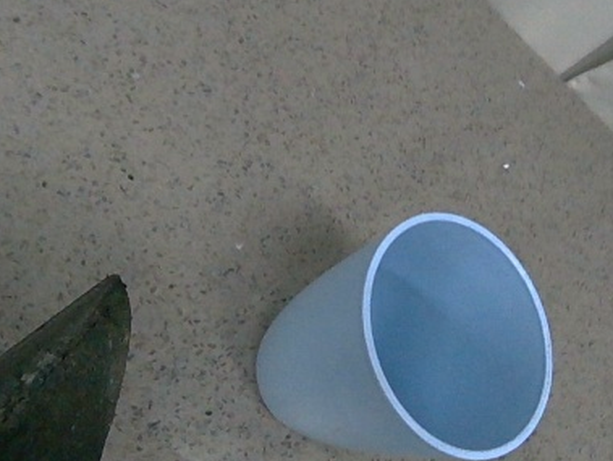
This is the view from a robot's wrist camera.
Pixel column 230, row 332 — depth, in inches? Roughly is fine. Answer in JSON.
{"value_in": 11}
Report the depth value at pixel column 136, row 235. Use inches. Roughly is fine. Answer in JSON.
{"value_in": 11}
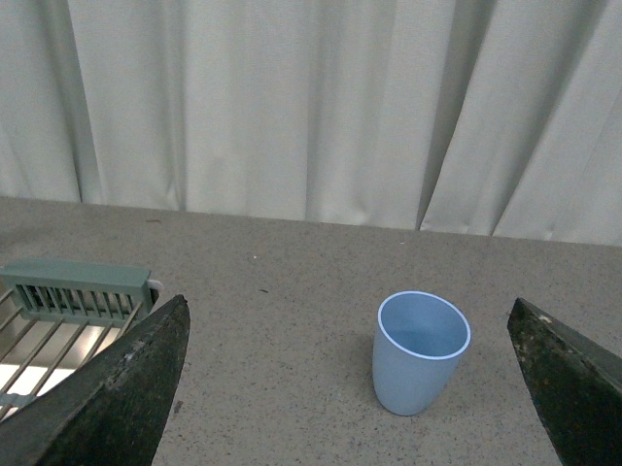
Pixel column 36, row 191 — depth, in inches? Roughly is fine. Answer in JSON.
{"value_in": 26}
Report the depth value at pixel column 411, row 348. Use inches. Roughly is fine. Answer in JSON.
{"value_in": 15}
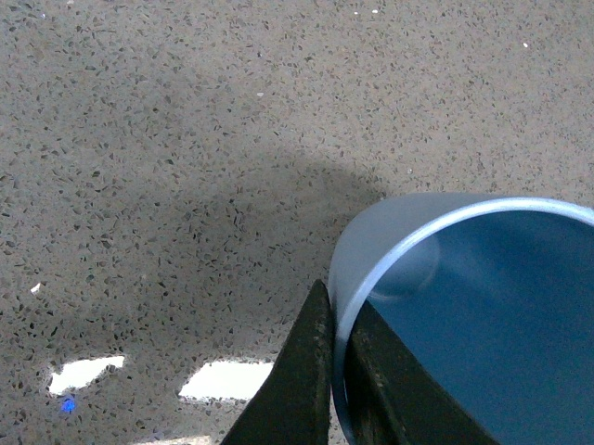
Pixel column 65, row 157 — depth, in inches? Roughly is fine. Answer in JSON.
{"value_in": 6}
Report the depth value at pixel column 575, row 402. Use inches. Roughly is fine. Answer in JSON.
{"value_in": 4}
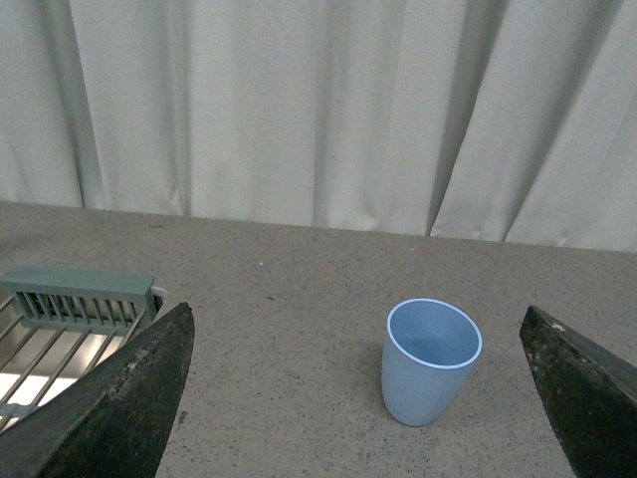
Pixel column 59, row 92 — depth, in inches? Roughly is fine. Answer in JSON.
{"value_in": 22}
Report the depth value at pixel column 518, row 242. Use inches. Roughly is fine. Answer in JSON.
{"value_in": 26}
